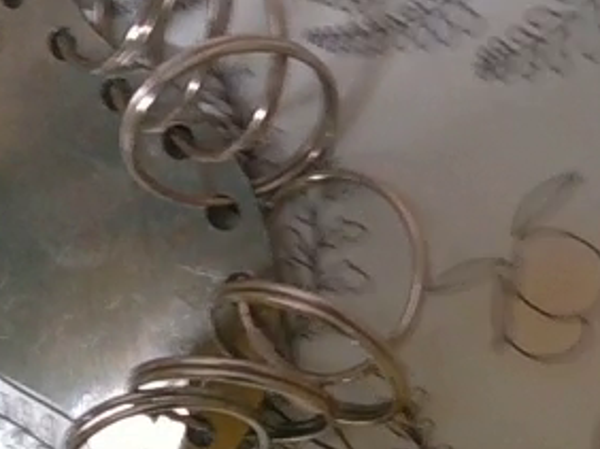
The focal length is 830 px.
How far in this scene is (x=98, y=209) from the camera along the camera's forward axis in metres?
0.101

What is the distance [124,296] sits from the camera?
0.101 meters

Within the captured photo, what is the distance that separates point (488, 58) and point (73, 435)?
70mm

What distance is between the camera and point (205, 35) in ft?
0.310

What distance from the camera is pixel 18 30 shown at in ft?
0.332

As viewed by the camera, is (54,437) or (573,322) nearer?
(573,322)

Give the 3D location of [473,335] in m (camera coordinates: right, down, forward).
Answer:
(0.018, 0.011, 0.090)

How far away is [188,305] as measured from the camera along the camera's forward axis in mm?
98

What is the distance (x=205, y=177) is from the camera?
0.095 m

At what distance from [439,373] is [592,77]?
3.4 centimetres

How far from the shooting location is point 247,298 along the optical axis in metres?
0.095

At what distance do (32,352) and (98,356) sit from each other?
0.011 metres

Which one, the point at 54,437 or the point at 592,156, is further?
the point at 54,437

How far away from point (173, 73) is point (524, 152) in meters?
0.040

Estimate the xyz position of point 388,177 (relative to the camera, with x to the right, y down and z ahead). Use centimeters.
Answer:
(0.9, -0.5, 9.1)

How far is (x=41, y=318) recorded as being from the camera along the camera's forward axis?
0.107 m

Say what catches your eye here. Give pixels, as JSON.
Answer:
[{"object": "loose small ring", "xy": [392, 367]}, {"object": "keyring", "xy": [239, 405]}]
